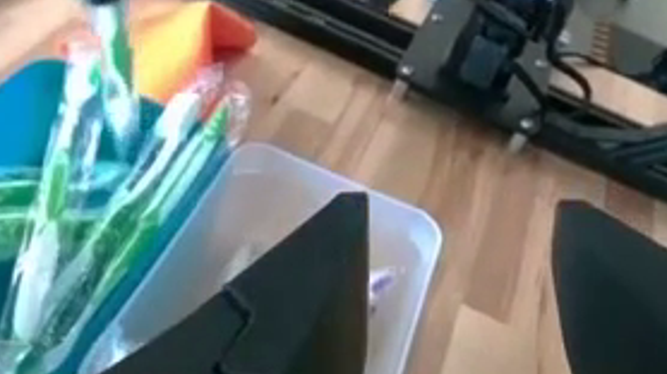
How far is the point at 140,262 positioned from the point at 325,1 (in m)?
0.367

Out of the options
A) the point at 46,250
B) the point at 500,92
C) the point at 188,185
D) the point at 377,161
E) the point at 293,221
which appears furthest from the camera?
the point at 500,92

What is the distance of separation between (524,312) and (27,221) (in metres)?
0.301

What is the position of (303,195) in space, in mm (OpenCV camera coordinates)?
(-17, 4, 466)

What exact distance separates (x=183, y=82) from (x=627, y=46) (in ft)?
8.467

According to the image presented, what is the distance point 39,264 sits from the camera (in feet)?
1.206

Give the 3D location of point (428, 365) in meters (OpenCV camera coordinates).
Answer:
(0.055, 0.102, 0.455)

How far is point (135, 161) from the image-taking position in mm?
441

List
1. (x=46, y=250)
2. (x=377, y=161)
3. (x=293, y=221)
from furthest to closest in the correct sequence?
(x=377, y=161)
(x=293, y=221)
(x=46, y=250)

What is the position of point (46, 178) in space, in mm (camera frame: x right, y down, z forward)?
(-142, -5, 401)

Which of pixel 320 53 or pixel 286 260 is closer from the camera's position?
pixel 286 260

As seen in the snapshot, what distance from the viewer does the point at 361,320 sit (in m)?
0.092

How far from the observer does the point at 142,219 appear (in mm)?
409

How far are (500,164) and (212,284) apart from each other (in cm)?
28.8

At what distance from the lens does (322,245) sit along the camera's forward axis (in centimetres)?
9.0

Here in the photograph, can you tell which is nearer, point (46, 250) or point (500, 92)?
point (46, 250)

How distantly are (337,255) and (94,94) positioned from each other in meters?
0.389

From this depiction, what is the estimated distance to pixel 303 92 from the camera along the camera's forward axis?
2.012 ft

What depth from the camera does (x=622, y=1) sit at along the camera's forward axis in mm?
3024

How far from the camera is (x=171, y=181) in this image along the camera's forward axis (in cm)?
42.2

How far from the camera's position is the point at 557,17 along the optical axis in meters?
0.598

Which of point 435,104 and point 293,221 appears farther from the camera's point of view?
point 435,104

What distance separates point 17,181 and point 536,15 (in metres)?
0.384
